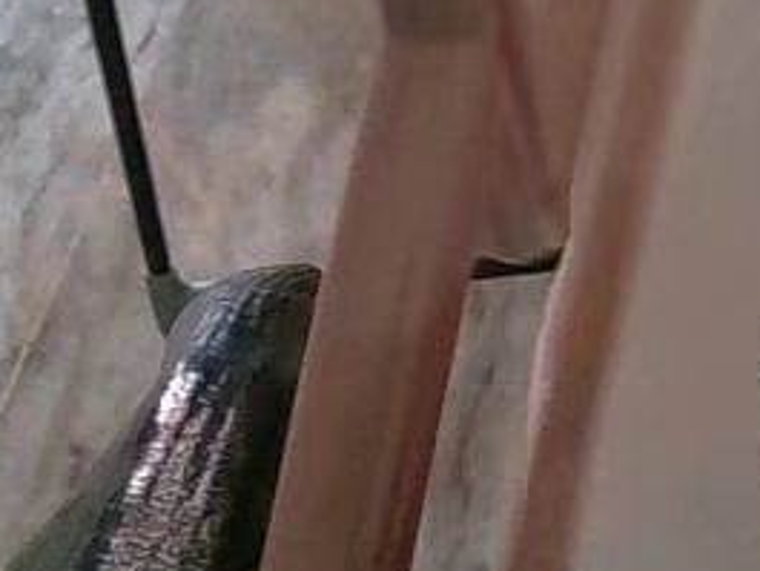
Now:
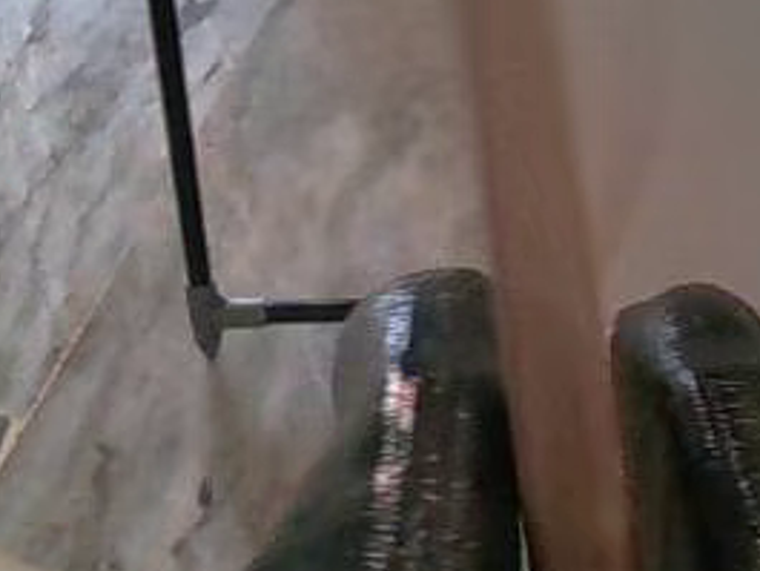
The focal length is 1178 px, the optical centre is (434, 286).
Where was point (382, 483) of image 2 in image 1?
on the gripper
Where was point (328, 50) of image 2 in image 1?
[266, 8]
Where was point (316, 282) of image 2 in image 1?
[279, 256]
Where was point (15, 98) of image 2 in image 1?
out of view
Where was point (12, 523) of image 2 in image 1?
out of view
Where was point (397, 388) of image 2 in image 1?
on the gripper
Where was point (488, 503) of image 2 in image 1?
on the gripper
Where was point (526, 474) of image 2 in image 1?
on the gripper
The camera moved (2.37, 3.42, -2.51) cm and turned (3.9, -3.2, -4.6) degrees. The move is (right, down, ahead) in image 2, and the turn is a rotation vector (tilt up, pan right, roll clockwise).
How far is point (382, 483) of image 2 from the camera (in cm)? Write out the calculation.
Match in image 1: it moves with the camera, so can't triangulate
Estimated depth: about 6.9 cm
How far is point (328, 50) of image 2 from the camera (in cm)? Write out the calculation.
Match in image 1: (266, 8)
Lens distortion: small
Without the rotation = (266, 8) rotated by (-3.9, 3.2, 4.6) degrees = (354, 83)
Disparity in y = 83 - 50 = 33 px
Pixels from centre = 83 - 286 = -203 px
Depth = (focal length * move down - pixels from centre * move ahead) / disparity = (1178 * 3.42 - (-203) * (-2.51)) / 33 = (4028.76 - 509.53) / 33 = 3519.23 / 33 = 106.6 cm
